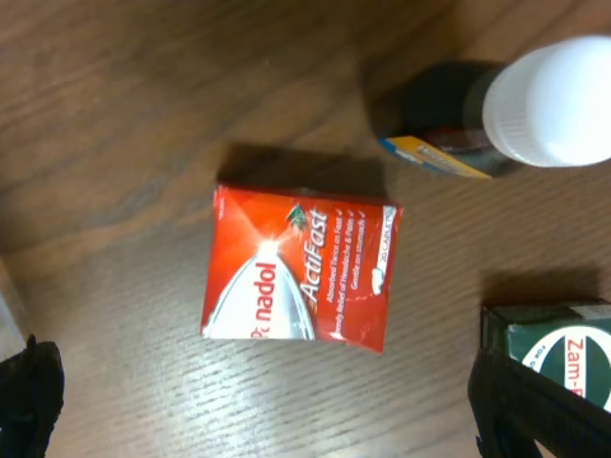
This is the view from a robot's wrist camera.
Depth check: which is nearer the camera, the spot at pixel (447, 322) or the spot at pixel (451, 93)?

The spot at pixel (451, 93).

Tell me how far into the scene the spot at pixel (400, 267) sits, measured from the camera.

22.2 cm.

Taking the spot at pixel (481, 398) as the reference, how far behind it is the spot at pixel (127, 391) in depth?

12.8 cm.

